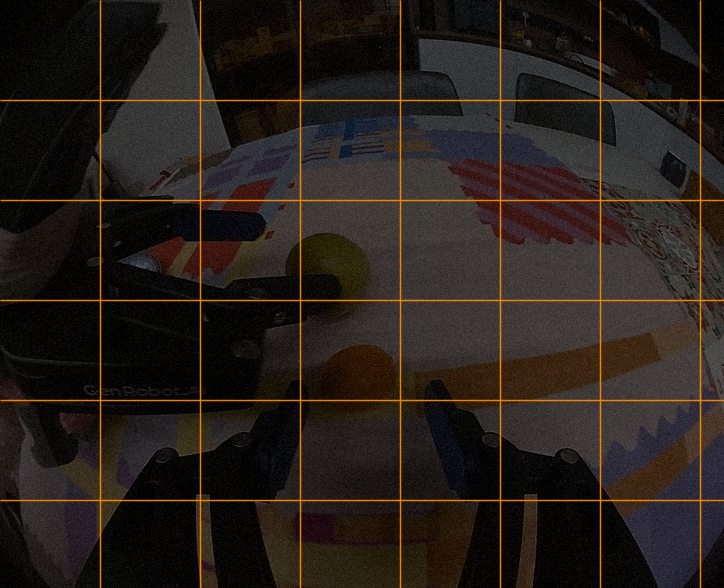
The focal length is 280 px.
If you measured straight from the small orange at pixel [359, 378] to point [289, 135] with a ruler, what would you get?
roughly 54.7 cm
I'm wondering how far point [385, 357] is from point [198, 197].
roughly 38.5 cm
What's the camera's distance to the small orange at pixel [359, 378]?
roughly 11.8 cm
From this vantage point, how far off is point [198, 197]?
roughly 33.6 cm
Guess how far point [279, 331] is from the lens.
roughly 16.9 cm
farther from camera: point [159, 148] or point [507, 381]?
point [159, 148]
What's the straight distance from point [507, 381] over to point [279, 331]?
roughly 13.7 cm
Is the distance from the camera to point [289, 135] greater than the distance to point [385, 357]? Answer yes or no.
yes
